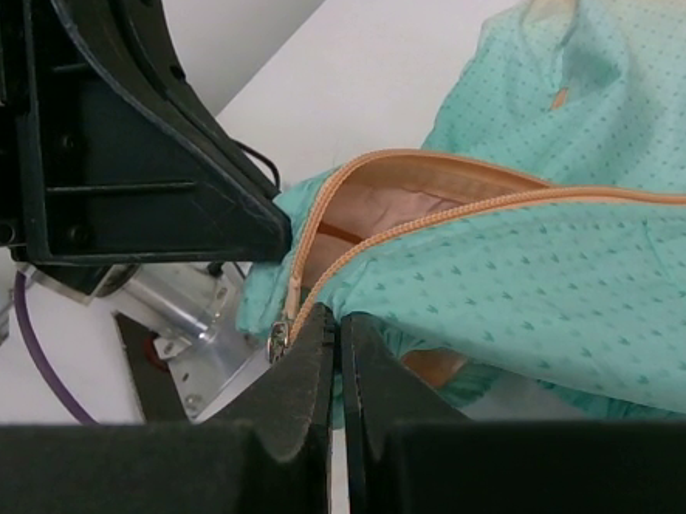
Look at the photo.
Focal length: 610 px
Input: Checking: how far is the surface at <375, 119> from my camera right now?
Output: The camera is 49.0 cm from the surface at <375, 119>.
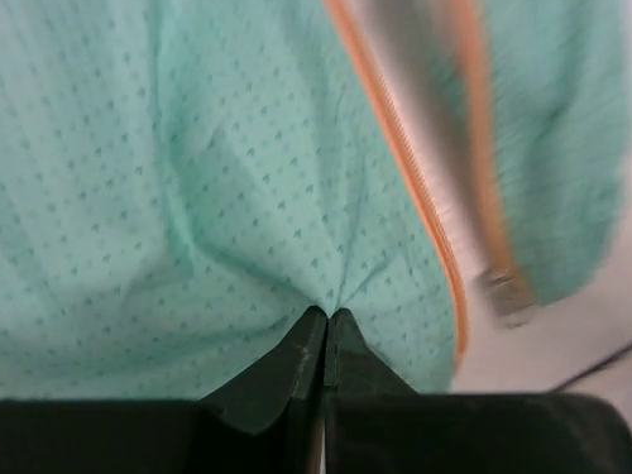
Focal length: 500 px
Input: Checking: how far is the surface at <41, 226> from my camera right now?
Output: The camera is 17.4 cm from the surface at <41, 226>.
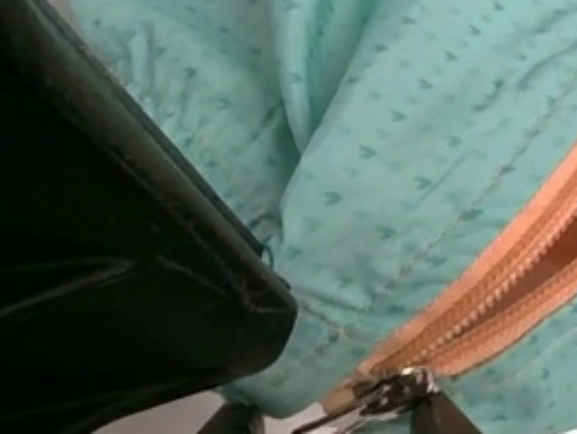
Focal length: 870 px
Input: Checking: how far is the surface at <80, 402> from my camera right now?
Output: The camera is 11.8 cm from the surface at <80, 402>.
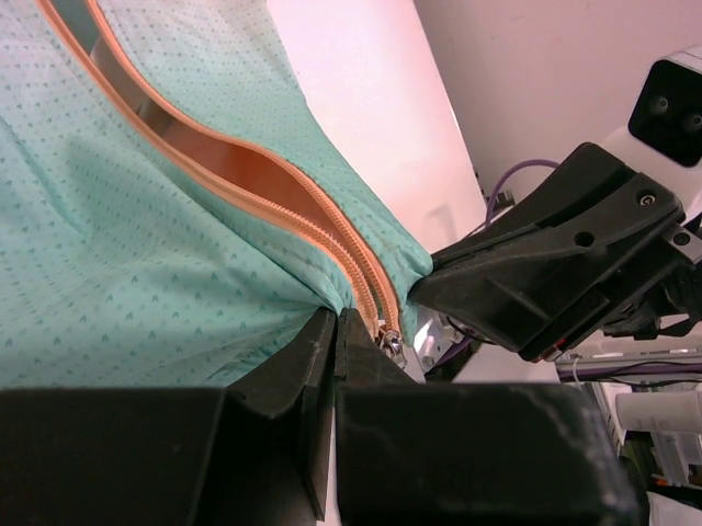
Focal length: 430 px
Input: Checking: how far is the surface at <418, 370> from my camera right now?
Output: The camera is 43.2 cm from the surface at <418, 370>.
